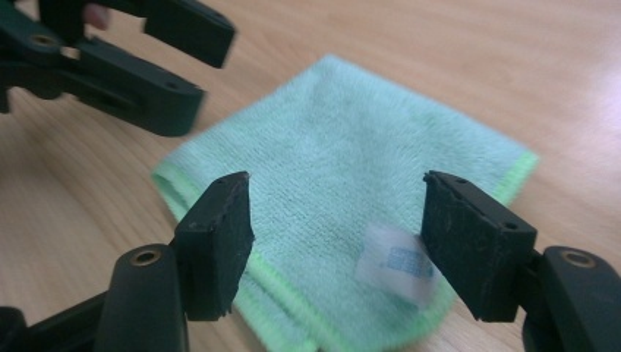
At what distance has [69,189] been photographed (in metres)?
0.174

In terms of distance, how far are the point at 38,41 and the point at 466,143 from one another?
155 millimetres

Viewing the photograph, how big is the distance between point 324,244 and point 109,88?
0.095 metres

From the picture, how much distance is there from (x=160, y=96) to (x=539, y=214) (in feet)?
0.535

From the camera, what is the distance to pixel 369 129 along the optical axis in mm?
154

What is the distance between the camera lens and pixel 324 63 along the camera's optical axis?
0.602ft

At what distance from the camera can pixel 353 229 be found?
12.6 centimetres

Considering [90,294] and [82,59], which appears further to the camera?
[90,294]

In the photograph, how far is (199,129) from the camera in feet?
0.642

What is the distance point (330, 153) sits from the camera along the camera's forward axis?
0.505 feet

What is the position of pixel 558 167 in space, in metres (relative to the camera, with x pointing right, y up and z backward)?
(0.123, 0.004, -0.156)

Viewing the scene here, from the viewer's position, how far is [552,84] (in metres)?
0.196

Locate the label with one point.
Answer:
(399, 266)

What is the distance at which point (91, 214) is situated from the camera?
0.162m

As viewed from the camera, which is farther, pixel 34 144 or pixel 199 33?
pixel 34 144

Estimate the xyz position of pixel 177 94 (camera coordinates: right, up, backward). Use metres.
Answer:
(-0.044, 0.027, -0.107)

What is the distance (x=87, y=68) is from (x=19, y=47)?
16 mm
